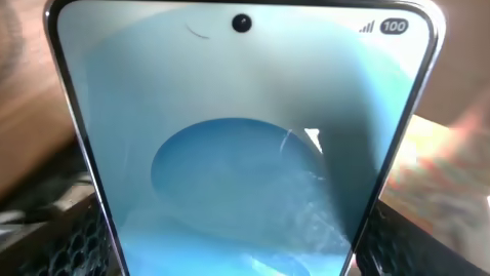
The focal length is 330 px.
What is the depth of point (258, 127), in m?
0.07
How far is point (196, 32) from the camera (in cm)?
6.2
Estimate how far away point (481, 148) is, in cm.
201.3
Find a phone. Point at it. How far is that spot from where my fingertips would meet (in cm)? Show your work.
Where the fingertips would meet: at (233, 210), depth: about 9.5 cm
Phone: at (243, 82), depth: about 6.7 cm
Forward = object depth - fingertip depth = 6.7 - 9.5 = -2.8 cm
Right of the fingertips: about 0.2 cm
Down from the fingertips: about -3.6 cm
Distance = sqrt(forward^2 + right^2 + down^2) = sqrt((-2.8)^2 + 0.2^2 + (-3.6)^2) = 4.6 cm
